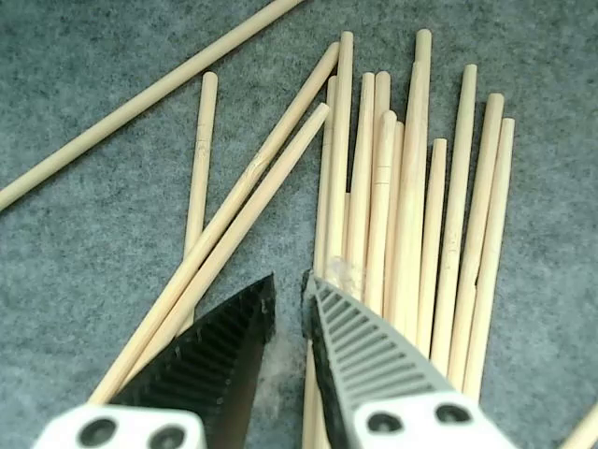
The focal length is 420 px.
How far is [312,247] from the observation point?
0.144m

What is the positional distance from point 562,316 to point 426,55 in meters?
0.100

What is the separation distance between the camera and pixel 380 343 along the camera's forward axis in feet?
0.320

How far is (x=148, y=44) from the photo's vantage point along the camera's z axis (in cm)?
14.9

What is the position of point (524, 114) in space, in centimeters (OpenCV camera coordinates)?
(8.0, -3.6, 14.7)

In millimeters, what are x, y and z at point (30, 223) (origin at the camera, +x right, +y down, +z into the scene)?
(-88, 1, 143)

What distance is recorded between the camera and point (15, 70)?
0.147m

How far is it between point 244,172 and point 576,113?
0.117m

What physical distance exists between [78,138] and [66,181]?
1.5 centimetres

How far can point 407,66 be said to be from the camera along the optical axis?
149 millimetres

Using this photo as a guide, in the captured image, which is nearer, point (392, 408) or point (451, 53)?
point (392, 408)

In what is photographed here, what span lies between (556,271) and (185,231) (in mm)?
127

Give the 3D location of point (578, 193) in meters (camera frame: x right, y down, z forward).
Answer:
(0.098, -0.009, 0.146)

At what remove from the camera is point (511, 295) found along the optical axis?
0.144m

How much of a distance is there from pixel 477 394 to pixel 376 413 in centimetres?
8.2

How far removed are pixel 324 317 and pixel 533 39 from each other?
0.402 feet

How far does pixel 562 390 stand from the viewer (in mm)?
143

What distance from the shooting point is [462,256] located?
5.70 inches

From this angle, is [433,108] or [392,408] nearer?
[392,408]

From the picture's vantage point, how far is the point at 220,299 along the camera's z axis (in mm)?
142
